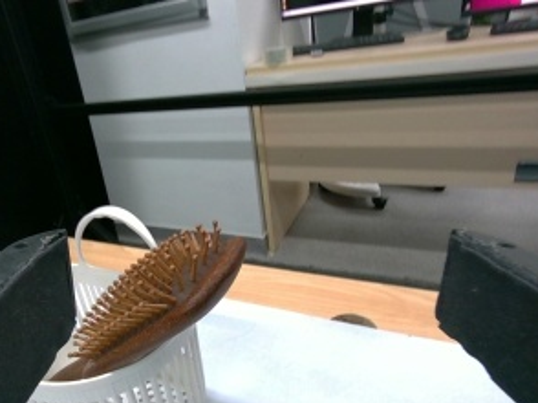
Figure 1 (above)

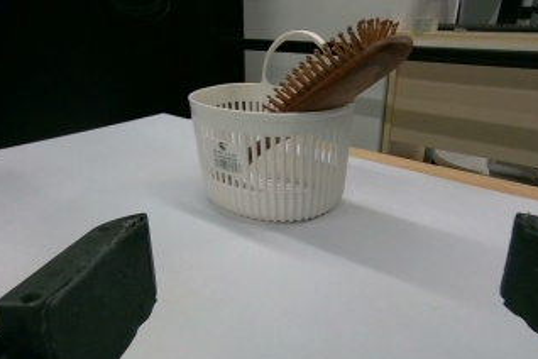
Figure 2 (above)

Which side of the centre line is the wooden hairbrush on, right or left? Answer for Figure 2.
right
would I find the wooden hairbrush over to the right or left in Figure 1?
left
